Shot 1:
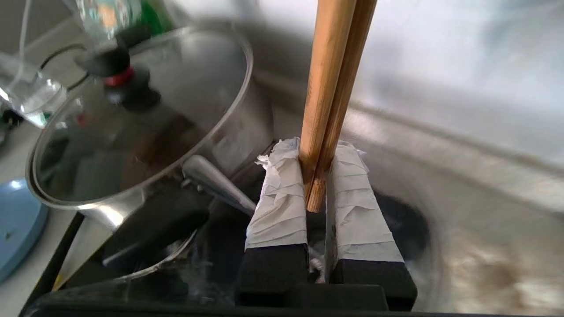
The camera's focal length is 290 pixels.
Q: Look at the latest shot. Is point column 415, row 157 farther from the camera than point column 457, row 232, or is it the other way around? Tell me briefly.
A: Looks like point column 415, row 157.
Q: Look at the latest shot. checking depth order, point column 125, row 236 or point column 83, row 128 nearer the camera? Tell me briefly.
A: Going with point column 125, row 236.
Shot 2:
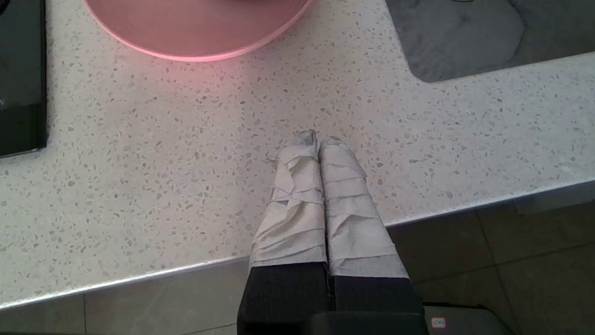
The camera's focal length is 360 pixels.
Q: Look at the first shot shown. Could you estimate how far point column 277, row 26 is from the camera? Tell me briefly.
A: The camera is 345 millimeters from point column 277, row 26.
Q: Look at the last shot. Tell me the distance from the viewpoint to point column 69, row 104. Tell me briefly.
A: Depth: 276 millimeters.
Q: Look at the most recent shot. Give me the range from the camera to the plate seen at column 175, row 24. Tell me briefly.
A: I'd estimate 288 millimeters.
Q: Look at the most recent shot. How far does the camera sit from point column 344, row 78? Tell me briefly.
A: About 291 millimeters from the camera.
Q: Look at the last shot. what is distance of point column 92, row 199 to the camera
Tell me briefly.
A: I'd estimate 258 millimeters.
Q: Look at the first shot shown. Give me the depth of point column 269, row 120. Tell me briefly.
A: I'd estimate 350 millimeters.
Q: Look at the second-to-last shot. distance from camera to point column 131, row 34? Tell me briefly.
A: 430 millimeters from the camera.
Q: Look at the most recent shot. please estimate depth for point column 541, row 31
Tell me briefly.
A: The depth is 312 millimeters.
